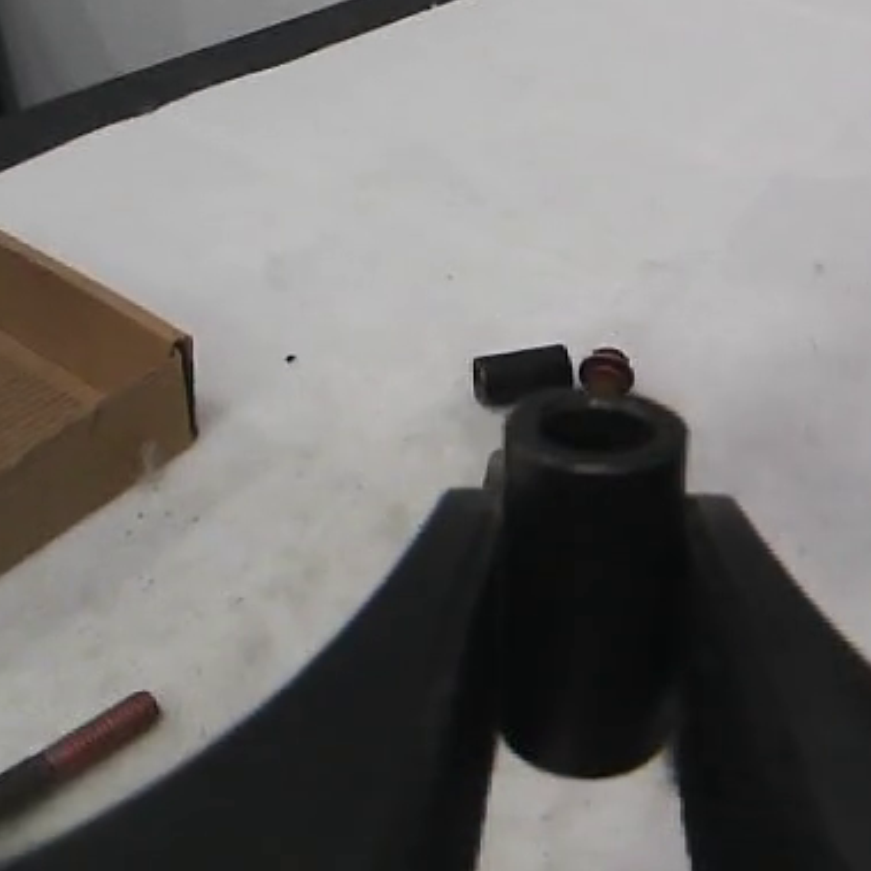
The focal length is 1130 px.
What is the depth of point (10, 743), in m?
0.29
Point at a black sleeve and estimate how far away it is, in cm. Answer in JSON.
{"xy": [594, 656], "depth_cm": 10.3}
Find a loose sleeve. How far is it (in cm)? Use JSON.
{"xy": [522, 375], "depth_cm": 40.5}
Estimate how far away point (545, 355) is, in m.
0.41
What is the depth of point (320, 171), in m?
0.56
